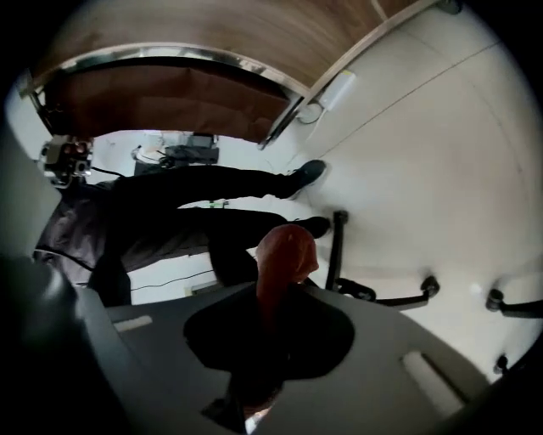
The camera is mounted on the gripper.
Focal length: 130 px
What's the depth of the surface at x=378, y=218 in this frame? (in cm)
38.0 cm from the camera.
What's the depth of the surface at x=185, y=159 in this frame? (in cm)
190.5 cm from the camera.
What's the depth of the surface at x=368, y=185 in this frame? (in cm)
39.3 cm from the camera.
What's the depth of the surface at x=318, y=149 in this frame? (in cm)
53.8 cm from the camera.
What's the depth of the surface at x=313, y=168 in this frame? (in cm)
53.3 cm from the camera.
